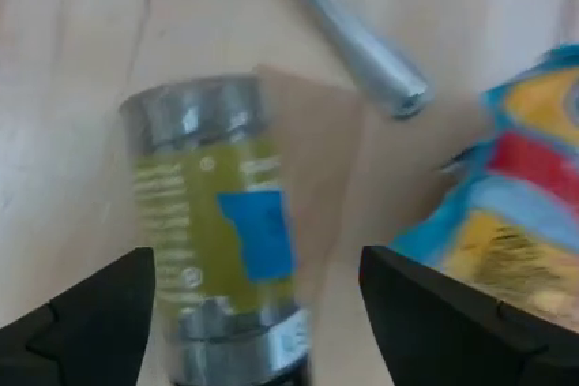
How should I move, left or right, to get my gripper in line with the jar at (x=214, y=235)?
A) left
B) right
A

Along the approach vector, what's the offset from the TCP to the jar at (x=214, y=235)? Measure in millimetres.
8mm

